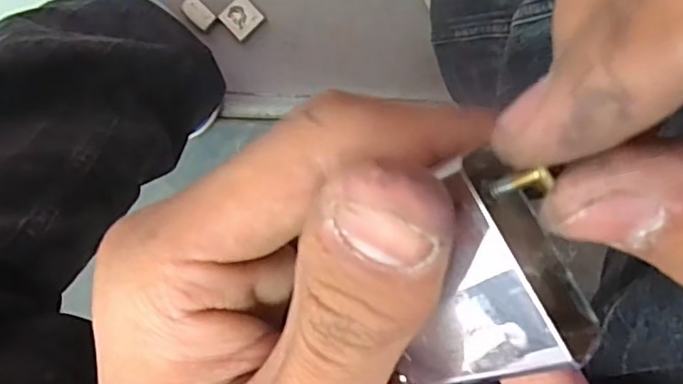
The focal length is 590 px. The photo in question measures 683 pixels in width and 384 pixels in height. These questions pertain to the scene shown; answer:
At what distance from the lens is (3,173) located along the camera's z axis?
286 millimetres

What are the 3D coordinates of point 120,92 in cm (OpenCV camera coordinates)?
(-16.0, -7.2, 41.9)

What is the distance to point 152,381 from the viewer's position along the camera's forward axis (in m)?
0.101

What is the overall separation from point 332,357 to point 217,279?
25mm

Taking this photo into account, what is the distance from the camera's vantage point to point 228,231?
0.100m

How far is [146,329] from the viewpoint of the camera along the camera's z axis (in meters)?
0.099

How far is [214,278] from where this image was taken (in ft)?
0.331

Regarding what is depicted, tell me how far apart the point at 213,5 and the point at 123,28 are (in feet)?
0.599

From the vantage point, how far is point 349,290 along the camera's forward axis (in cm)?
8.4

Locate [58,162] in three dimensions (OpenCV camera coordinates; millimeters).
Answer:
(-152, -15, 312)

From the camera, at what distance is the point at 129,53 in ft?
1.373

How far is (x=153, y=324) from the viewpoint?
0.099 meters

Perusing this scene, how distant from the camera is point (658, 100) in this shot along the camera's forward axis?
65 mm

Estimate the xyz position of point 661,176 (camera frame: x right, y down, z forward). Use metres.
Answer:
(0.039, -0.002, 0.073)
